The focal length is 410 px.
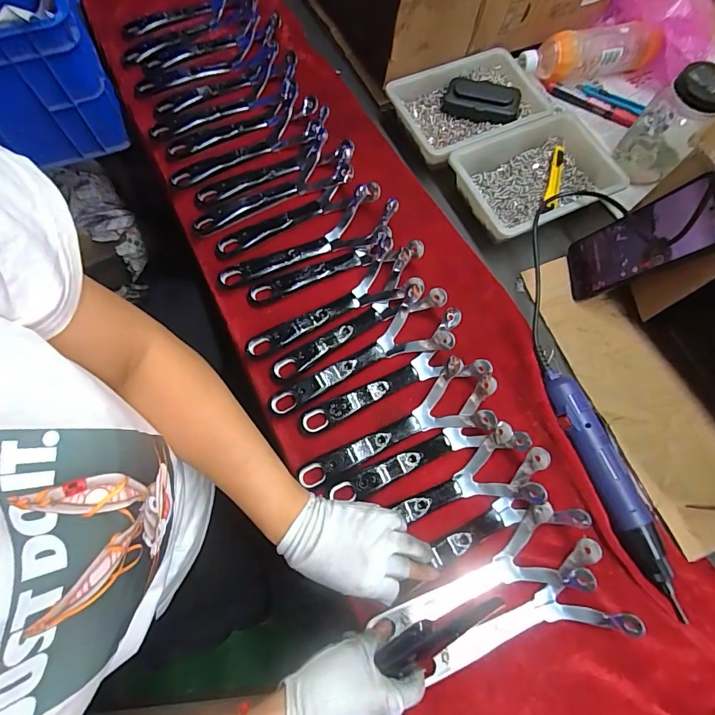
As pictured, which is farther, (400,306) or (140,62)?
(140,62)

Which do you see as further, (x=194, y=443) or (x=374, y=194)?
(x=374, y=194)

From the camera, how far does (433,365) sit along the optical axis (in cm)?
49.3

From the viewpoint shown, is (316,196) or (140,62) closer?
(316,196)

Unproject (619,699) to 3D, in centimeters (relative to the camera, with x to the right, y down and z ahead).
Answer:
(25.0, 32.6, 39.2)

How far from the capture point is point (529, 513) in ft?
1.449

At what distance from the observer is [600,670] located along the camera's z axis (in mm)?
399

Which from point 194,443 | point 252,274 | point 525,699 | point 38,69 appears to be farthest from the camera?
point 38,69

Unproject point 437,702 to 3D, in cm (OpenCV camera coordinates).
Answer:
(7.6, 32.5, 38.9)

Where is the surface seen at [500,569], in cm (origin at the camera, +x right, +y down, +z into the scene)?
(14.8, 21.9, 42.5)

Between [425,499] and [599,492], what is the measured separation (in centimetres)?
18.5

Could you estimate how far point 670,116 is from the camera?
0.542 m

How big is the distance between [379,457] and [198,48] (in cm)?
69.3

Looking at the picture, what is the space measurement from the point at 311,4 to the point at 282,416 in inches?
27.85

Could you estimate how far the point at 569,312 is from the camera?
0.534m

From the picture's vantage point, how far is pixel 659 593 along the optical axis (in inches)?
16.31

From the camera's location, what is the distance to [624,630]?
390 millimetres

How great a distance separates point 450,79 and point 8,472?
69.5 cm

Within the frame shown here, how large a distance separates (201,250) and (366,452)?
0.341 metres

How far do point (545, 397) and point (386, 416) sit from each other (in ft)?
0.595

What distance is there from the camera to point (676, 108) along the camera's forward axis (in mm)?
531

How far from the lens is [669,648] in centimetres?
40.6

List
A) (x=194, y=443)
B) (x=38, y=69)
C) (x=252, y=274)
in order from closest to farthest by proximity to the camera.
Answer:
(x=194, y=443) < (x=252, y=274) < (x=38, y=69)
